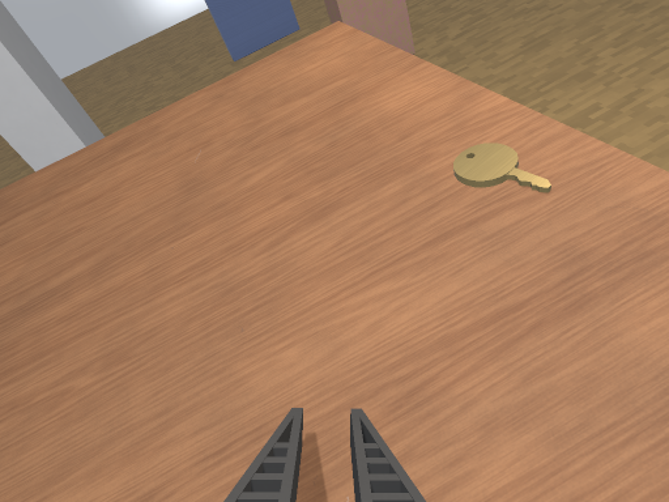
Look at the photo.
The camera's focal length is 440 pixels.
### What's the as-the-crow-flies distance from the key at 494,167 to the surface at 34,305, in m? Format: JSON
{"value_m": 0.244}

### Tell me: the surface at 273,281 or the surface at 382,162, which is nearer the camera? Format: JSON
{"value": "surface at 273,281"}

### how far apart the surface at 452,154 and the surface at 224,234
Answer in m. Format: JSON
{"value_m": 0.122}

